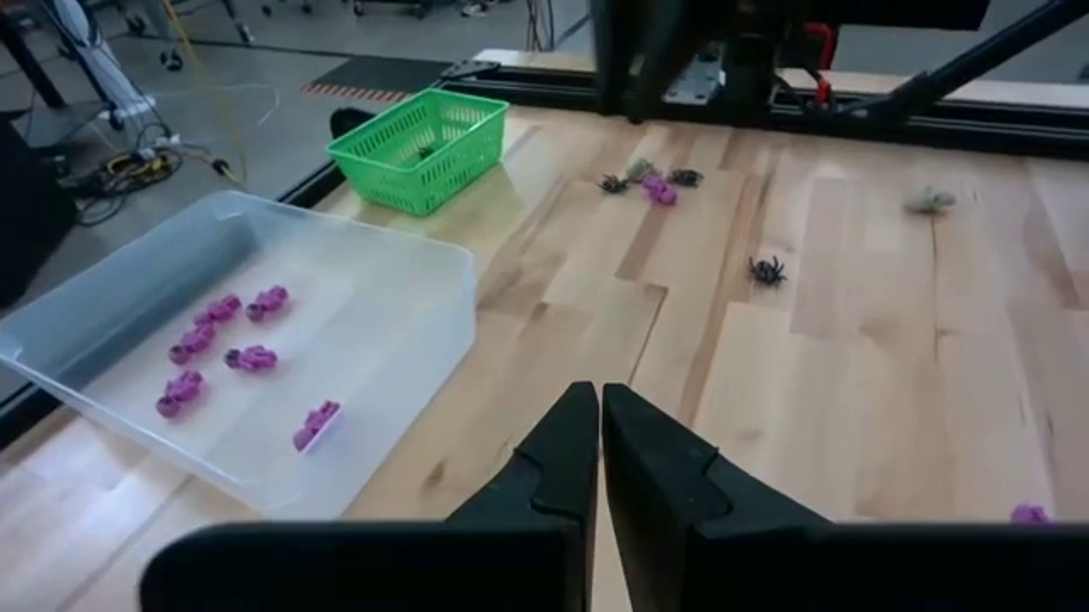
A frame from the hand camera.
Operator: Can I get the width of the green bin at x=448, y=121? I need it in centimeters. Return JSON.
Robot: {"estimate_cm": 17.0}
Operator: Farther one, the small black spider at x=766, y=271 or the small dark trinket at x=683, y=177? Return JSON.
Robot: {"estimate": "small dark trinket"}
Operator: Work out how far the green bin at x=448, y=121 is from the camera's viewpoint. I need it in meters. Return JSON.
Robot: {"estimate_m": 0.600}
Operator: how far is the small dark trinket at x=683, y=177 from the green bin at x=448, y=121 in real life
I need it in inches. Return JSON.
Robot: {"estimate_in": 10.3}
